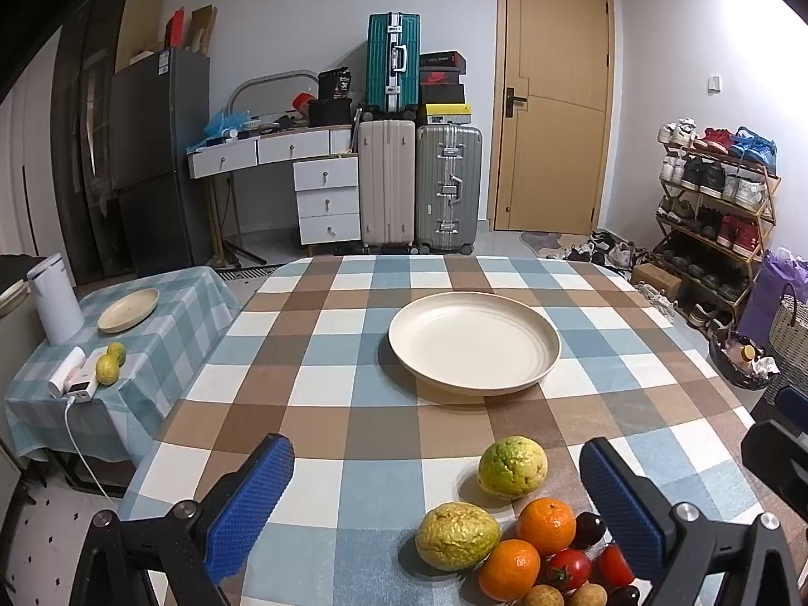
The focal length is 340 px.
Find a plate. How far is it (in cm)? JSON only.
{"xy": [471, 344], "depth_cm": 41.2}
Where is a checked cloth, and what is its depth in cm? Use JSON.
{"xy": [334, 591], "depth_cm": 17.4}
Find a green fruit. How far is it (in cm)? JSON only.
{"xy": [455, 535], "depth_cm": 17.9}
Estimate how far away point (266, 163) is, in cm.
148.6
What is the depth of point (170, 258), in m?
1.600
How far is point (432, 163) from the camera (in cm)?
164.1
